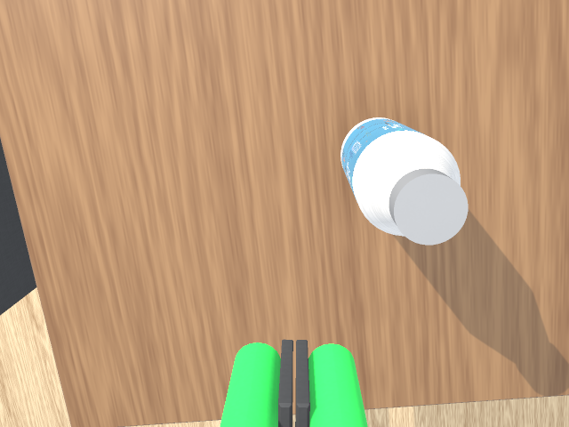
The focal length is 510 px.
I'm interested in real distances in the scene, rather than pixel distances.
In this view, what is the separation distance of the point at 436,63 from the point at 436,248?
0.434ft

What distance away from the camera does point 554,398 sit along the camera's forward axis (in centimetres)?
145.6

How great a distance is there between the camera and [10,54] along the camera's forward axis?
0.359 metres

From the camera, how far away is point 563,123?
1.167 feet

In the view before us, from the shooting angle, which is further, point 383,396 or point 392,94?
point 383,396

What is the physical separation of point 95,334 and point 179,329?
68 millimetres

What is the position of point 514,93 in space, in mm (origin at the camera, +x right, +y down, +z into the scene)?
(157, -82, 352)

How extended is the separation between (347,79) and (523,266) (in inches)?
7.49

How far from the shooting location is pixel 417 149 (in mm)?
238

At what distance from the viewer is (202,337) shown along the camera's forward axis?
40.8 centimetres

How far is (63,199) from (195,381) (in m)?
0.176

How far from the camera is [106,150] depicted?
1.225 ft

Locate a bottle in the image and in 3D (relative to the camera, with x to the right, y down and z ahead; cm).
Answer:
(404,181), at (5.0, -1.3, 21.2)

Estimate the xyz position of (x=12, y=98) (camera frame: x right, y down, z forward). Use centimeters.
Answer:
(-19.4, -8.2, 36.6)

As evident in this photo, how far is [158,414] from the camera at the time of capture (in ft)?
1.401

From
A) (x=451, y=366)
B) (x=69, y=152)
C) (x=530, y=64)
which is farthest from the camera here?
(x=451, y=366)

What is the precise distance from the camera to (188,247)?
38.9 cm

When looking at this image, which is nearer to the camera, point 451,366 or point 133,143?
point 133,143
